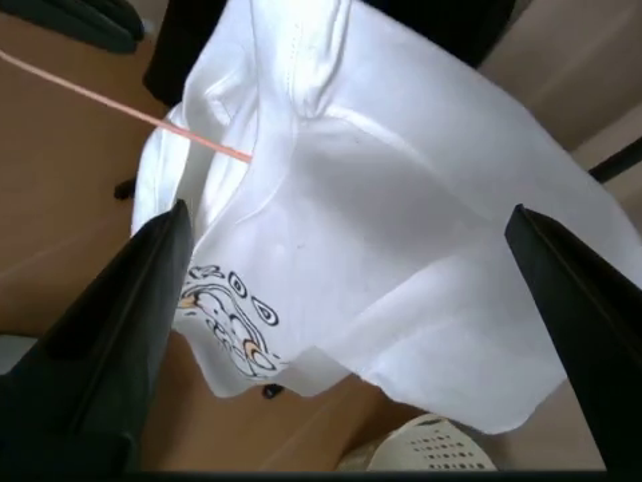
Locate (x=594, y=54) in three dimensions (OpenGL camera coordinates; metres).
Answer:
(0.387, 0.264, -0.615)

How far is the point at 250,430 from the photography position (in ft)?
3.906

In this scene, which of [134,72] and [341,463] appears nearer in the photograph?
[341,463]

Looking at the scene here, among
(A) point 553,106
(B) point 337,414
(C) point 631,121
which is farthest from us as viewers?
(B) point 337,414

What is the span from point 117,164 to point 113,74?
0.374 m

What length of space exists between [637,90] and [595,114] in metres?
0.061

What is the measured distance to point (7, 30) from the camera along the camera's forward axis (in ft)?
4.704

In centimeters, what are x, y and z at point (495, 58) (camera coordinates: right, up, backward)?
(27.0, 28.2, -67.6)

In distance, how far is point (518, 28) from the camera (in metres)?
0.626

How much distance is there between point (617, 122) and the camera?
0.594 metres

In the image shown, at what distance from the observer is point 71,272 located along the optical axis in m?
1.208

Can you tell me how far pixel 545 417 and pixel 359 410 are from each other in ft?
1.650

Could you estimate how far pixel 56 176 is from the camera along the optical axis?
129.8 centimetres

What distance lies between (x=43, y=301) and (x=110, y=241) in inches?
9.21

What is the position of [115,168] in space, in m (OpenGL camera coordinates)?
(-0.643, 0.228, -1.367)

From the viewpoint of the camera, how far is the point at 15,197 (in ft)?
4.061

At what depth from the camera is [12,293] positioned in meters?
1.142

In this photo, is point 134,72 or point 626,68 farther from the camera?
point 134,72

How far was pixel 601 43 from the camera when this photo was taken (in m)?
0.600

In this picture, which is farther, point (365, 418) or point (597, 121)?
point (365, 418)

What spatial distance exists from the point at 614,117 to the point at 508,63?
0.172 m

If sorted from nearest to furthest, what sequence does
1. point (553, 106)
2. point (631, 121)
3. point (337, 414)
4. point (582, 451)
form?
point (631, 121)
point (553, 106)
point (582, 451)
point (337, 414)

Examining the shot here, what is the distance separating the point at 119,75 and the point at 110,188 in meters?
0.461
